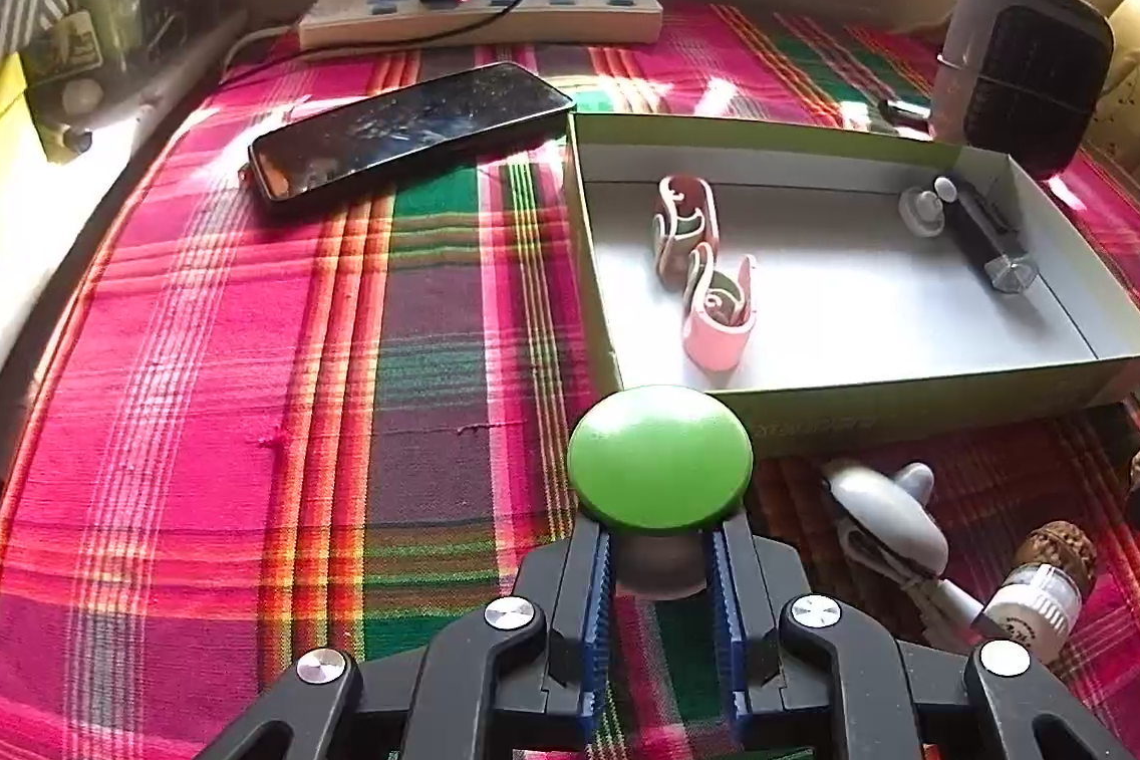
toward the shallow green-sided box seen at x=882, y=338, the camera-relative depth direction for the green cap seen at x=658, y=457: farther
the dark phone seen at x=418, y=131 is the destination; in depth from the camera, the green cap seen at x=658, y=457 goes farther
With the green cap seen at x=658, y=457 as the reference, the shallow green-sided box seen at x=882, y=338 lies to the right in the picture.
